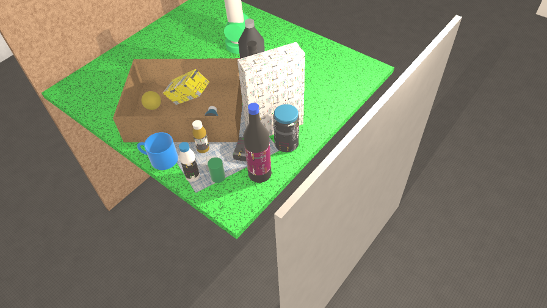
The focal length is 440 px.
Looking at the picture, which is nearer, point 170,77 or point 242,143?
point 242,143

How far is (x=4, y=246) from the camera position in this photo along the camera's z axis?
225.7 cm

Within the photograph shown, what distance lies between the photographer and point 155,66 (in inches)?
65.07

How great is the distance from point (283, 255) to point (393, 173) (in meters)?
0.816

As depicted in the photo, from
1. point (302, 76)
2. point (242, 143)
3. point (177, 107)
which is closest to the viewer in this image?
point (302, 76)

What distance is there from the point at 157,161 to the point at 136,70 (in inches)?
16.67

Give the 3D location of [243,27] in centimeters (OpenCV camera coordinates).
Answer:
(-11.7, -50.0, 175.4)

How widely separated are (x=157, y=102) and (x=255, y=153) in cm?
50.4

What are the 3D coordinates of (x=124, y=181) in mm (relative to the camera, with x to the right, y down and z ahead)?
(-790, 147, 2355)

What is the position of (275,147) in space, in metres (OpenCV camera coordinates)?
(0.007, -0.022, 1.503)

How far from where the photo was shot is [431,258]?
7.006 ft

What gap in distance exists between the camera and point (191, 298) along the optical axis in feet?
6.729

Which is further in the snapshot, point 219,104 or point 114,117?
point 219,104

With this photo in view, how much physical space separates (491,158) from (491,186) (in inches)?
7.91

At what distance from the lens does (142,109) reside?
1.637m

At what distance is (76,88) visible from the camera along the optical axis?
68.11 inches

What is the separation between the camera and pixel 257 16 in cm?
199.5

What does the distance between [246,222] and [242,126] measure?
0.390 meters

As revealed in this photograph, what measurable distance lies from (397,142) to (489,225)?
101.7 centimetres

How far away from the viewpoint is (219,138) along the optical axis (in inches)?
59.57

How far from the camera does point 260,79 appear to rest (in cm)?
133.1

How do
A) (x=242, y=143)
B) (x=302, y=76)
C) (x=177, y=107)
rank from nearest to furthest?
(x=302, y=76)
(x=242, y=143)
(x=177, y=107)
